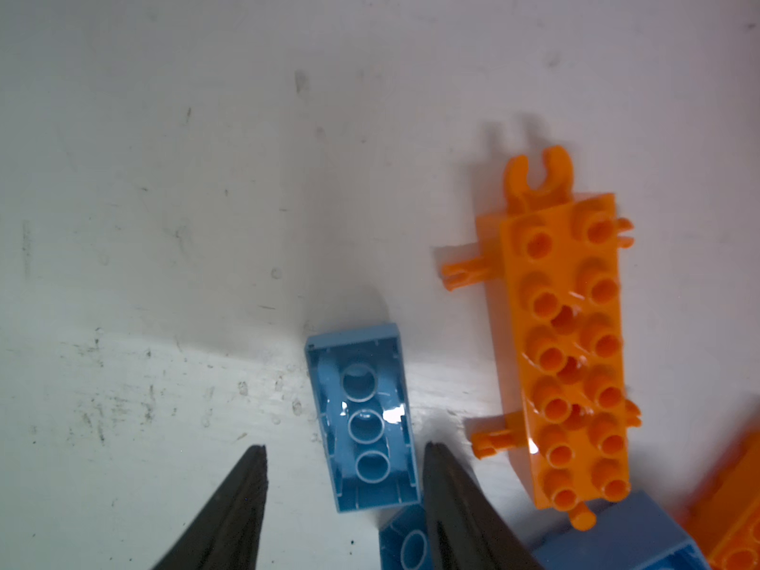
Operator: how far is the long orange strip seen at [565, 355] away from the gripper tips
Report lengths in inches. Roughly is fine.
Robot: 3
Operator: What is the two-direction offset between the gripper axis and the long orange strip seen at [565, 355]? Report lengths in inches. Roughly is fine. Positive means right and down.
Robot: (3, -1)
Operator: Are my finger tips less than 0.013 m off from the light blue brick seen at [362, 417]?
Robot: No.
